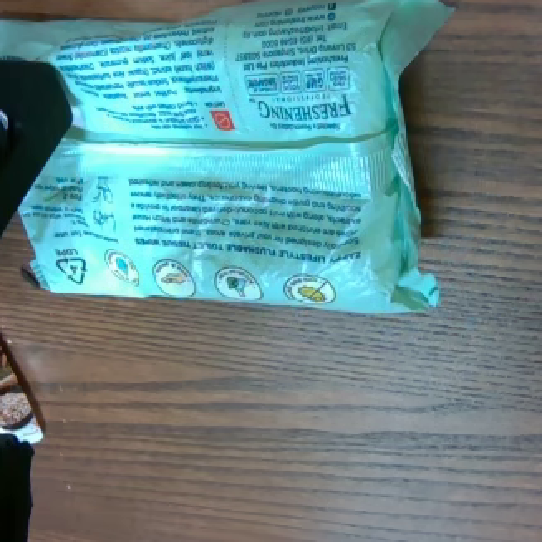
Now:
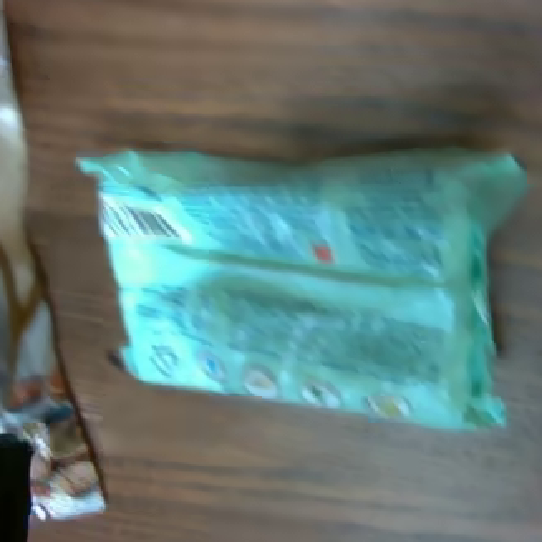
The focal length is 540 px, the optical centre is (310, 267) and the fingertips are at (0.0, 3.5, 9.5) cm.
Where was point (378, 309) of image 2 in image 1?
[288, 179]
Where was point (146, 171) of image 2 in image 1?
[19, 39]
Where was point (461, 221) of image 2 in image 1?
[370, 60]
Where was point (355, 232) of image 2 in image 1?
[254, 88]
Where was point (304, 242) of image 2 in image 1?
[200, 108]
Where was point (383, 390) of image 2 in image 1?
[302, 272]
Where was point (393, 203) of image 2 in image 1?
[293, 45]
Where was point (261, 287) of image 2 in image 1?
[161, 168]
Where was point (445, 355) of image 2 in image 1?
[364, 225]
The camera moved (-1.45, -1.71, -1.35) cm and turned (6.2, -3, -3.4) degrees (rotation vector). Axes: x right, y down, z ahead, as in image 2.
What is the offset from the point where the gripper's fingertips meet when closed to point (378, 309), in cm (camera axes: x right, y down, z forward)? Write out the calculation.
Match in image 1: (288, 179)
Lens distortion: small
Corrected for the turn = (288, 179) rotated by (-6.2, 3, 3.4) degrees = (320, 238)
Disparity in y = 238 - 309 = -71 px
Pixels from centre = 238 - 267 = -29 px
Depth = (focal length * move down - pixels from centre * move ahead) / disparity = (540 * (-1.71) - (-29) * (-1.35)) / (-71) = (-923.4 - 39.15) / (-71) = -962.55 / (-71) = 13.6 cm
Right of the camera = (x - centre x) * depth / focal length = (378 - 310) * 13.6 / 540 = 1.7 cm
Down from the camera = (y - centre y) * depth / focal length = (309 - 267) * 13.6 / 540 = 1.1 cm
From the fingertips = (right, down, depth) - fingertips = (1.7, 1.1, 13.6) - (0.0, 3.5, 9.5) = (1.7, -2.4, 4.1) cm
Would closing now pinch that exact spot? no
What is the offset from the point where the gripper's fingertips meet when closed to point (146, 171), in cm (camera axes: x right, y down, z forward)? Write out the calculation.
Match in image 1: (19, 39)
Lens distortion: small
Corrected for the turn = (19, 39) rotated by (-6.2, 3, 3.4) degrees = (76, 95)
Disparity in y = 95 - 171 = -76 px
Pixels from centre = 95 - 267 = -172 px
Depth = (focal length * move down - pixels from centre * move ahead) / disparity = (540 * (-1.71) - (-172) * (-1.35)) / (-76) = (-923.4 - 232.2) / (-76) = -1155.6 / (-76) = 15.2 cm
Right of the camera = (x - centre x) * depth / focal length = (146 - 310) * 15.2 / 540 = -4.6 cm
Down from the camera = (y - centre y) * depth / focal length = (171 - 267) * 15.2 / 540 = -2.7 cm
From the fingertips = (right, down, depth) - fingertips = (-4.6, -2.7, 15.2) - (0.0, 3.5, 9.5) = (-4.6, -6.2, 5.7) cm
Would closing now pinch that exact spot? no
